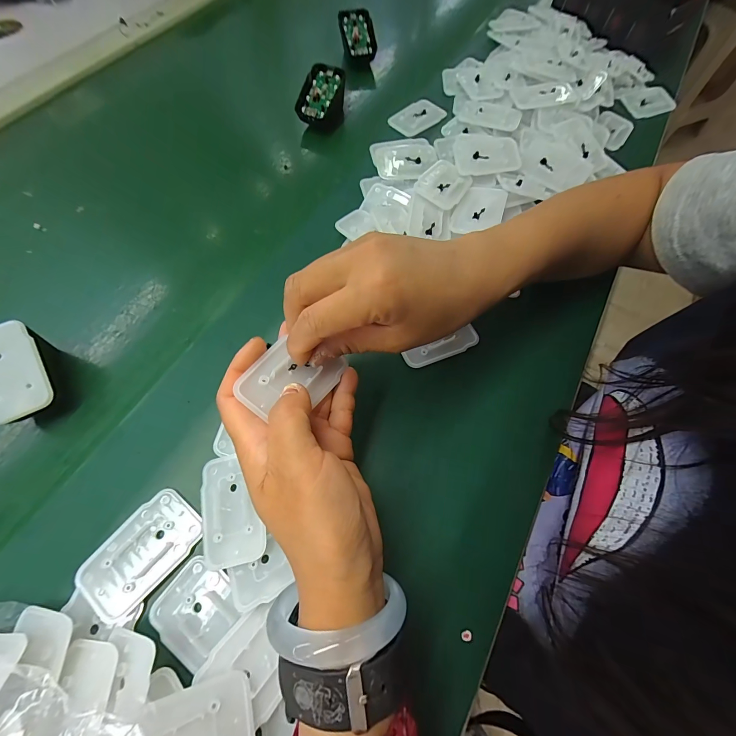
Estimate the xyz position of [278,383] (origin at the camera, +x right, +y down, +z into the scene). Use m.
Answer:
(-0.053, 0.009, 0.192)

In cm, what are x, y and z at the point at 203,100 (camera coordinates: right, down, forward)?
(-34.5, -56.0, 67.9)

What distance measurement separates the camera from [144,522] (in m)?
0.215

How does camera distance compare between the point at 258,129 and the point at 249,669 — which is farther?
the point at 258,129

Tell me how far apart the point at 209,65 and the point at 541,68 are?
0.612m

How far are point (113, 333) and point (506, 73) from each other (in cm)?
52.9

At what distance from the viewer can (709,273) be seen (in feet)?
0.756

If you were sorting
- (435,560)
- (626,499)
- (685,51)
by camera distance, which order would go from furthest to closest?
(685,51)
(435,560)
(626,499)

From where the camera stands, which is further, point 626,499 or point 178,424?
point 178,424

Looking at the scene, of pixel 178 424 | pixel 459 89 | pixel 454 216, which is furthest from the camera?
pixel 459 89

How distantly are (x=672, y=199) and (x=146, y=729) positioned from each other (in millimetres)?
444

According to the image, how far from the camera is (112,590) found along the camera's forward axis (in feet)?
0.648

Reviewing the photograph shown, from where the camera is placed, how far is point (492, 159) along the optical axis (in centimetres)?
33.8

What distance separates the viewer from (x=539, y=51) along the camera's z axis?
0.410 m

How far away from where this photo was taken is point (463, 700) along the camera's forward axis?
189 millimetres

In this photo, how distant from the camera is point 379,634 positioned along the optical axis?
142mm

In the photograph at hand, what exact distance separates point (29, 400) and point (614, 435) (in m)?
0.389

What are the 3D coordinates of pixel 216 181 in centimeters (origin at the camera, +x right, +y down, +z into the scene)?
(-38.6, -47.5, 82.8)

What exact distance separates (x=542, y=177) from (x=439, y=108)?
0.168 meters

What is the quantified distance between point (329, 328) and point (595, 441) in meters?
0.174

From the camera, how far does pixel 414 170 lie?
351 mm

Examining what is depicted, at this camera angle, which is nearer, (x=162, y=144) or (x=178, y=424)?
(x=178, y=424)

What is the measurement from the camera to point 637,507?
166mm
